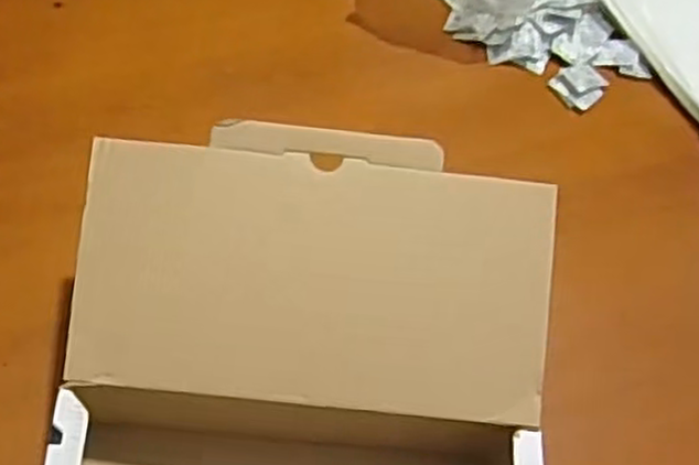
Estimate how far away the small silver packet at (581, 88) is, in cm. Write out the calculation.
Edges: (559, 68), (594, 105)
True span ~ 4.4 cm
Apparent span = sqrt((594 - 559)**2 + (105 - 68)**2) = 51 px
Focal length ~ 810 px
Distance = focal length * true span / apparent span = 810 * 4.4 / 51 = 69.9 cm
